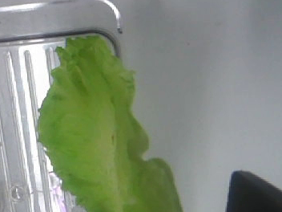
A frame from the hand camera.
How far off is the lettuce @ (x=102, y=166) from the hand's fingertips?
Around 77 millimeters to the lettuce @ (x=102, y=166).
